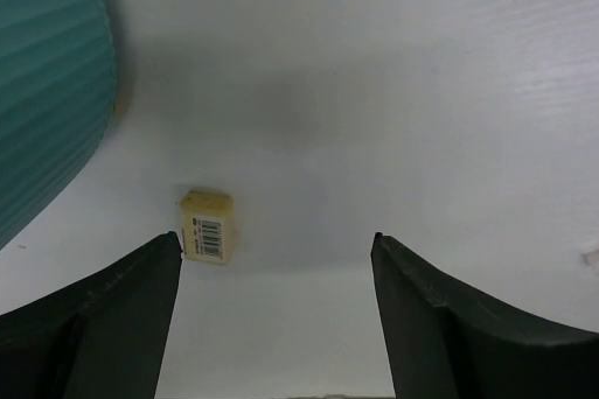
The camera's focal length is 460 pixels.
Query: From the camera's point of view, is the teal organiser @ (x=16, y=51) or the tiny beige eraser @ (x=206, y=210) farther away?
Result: The tiny beige eraser is the farther one.
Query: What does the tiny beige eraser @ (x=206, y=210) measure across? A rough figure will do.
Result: It's about 2 cm across.
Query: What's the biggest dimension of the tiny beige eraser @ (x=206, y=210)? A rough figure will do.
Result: Probably 3 cm.
